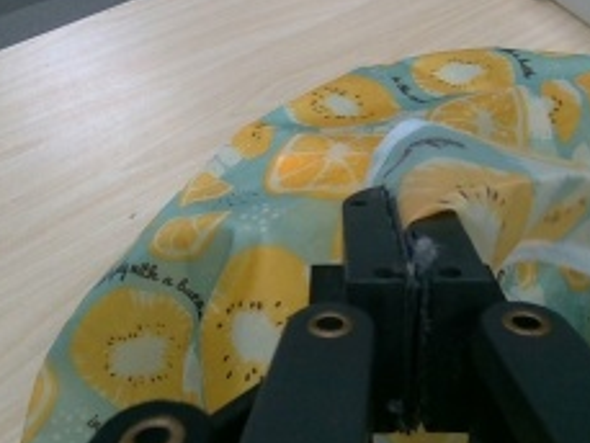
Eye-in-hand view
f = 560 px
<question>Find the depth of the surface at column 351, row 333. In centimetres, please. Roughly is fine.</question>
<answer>About 7 cm.</answer>
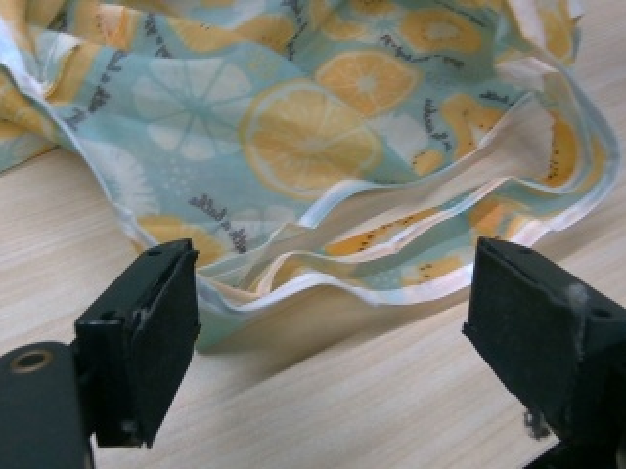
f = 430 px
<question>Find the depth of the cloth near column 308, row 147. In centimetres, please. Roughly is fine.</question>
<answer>About 13 cm.</answer>
